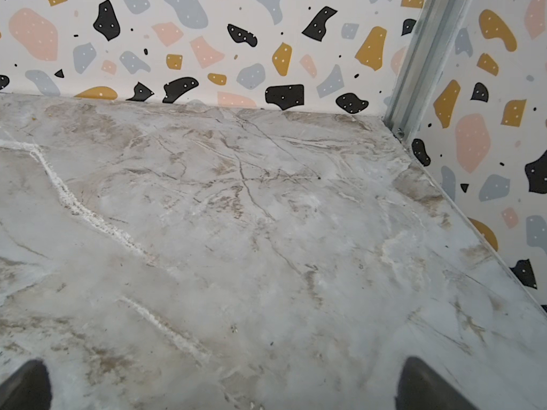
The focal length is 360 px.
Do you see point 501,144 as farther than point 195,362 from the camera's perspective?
Yes

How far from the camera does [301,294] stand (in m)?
0.26

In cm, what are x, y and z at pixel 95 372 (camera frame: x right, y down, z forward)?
(-9.9, 8.6, 19.3)

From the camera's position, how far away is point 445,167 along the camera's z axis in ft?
1.60

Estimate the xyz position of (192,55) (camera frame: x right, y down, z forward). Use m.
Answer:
(-0.109, -0.186, 0.452)

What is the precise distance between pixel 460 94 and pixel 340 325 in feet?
1.12

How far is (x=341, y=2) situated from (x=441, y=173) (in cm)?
24.1

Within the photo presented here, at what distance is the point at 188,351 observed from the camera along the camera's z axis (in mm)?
214

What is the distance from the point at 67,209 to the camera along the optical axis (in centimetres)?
27.4

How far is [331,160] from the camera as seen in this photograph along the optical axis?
404mm

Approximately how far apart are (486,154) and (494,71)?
3.29 inches

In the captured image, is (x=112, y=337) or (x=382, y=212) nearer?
(x=112, y=337)

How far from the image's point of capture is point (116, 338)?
21.0 cm

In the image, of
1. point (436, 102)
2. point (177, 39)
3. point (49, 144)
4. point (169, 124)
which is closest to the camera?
point (49, 144)

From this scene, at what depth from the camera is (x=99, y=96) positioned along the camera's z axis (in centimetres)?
45.8

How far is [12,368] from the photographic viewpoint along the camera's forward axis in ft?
0.60

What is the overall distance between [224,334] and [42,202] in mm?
184

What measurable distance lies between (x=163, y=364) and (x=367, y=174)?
10.74 inches

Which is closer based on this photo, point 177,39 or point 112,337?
point 112,337

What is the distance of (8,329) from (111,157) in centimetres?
17.8

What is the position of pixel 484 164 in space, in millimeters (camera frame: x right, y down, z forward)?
(227, -44, 429)

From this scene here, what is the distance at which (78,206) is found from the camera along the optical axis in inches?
11.01

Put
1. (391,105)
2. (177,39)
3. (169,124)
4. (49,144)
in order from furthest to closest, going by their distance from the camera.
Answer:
1. (391,105)
2. (177,39)
3. (169,124)
4. (49,144)
